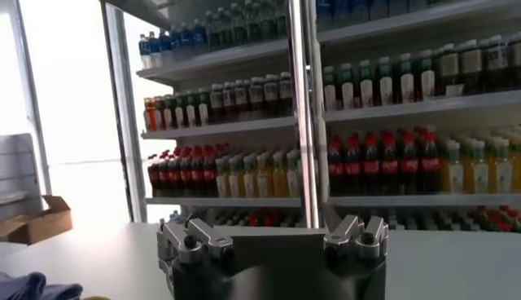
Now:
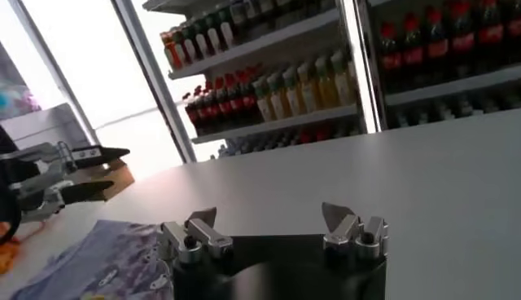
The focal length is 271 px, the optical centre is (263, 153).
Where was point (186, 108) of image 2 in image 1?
[149, 168]
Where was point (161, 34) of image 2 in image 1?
[145, 99]
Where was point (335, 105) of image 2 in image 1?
[284, 196]
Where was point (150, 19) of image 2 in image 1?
[139, 85]
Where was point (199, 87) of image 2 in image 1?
[167, 151]
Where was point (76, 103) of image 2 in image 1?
[40, 136]
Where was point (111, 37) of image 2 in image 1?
[99, 87]
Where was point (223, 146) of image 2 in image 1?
[176, 212]
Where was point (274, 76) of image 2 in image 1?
[236, 158]
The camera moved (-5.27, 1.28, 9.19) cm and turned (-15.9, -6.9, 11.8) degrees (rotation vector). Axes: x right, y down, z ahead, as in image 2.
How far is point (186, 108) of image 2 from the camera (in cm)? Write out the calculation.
Same point in image 1: (149, 168)
Lens distortion: small
Without the rotation = (149, 168) rotated by (15.9, 6.9, -11.8) degrees = (182, 113)
Disparity in y = 113 - 108 = 5 px, too small to triangulate
Estimated depth ≈ 142.7 cm
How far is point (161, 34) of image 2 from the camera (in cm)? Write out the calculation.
Same point in image 1: (145, 99)
Lens distortion: small
Without the rotation = (145, 99) rotated by (15.9, 6.9, -11.8) degrees = (157, 43)
Disparity in y = 43 - 34 = 9 px, too small to triangulate
Estimated depth ≈ 134.7 cm
